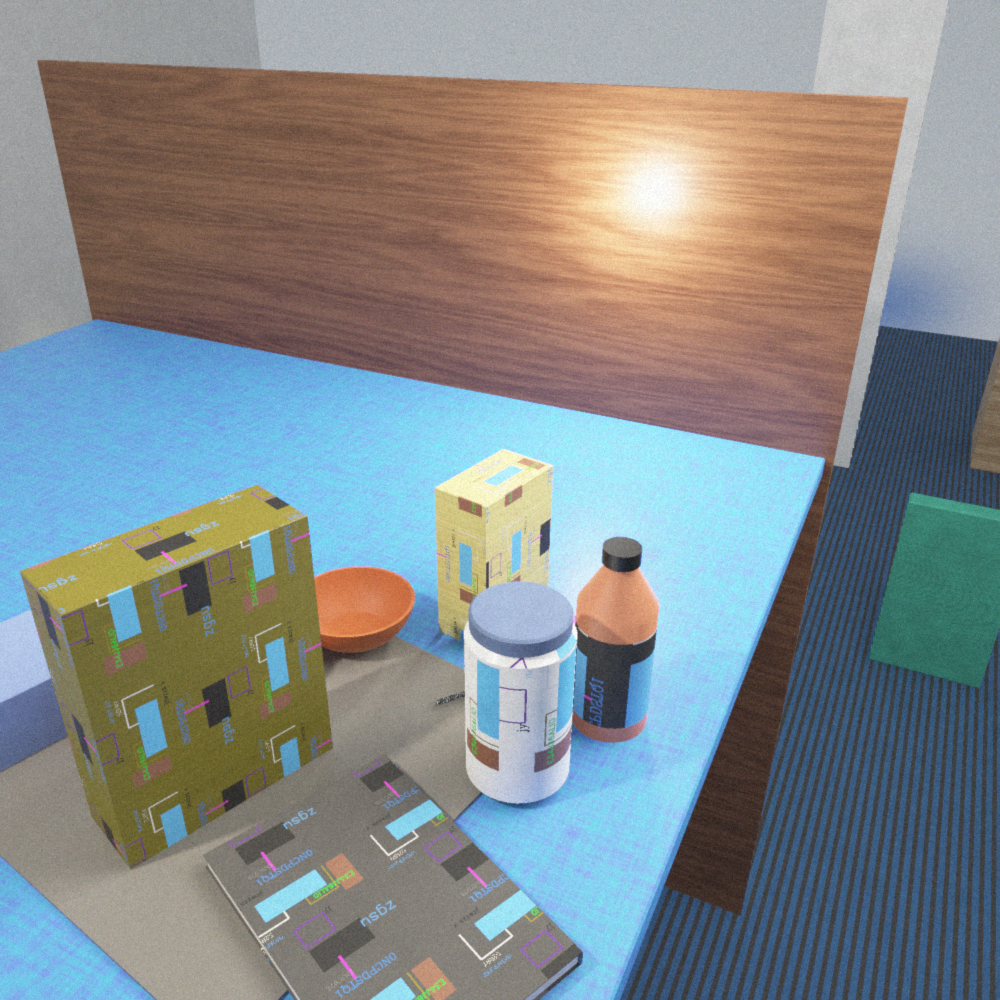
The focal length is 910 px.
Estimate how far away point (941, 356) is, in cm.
424.9
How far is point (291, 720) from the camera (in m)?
0.677
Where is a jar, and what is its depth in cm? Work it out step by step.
Pixel: (519, 690)
Endpoints: (520, 581), (520, 802)
Size in the image = 802 - 581 = 221 px
Physical size: about 16.2 cm
Distance from the camera = focal length * physical size / size in the image = 910 * 16.2 / 221 = 66.7 cm
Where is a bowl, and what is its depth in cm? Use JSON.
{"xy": [361, 607], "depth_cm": 87.7}
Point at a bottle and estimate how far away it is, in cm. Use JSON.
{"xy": [615, 646], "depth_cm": 68.7}
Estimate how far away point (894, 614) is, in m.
2.188
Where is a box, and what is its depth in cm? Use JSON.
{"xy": [185, 664], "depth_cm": 59.0}
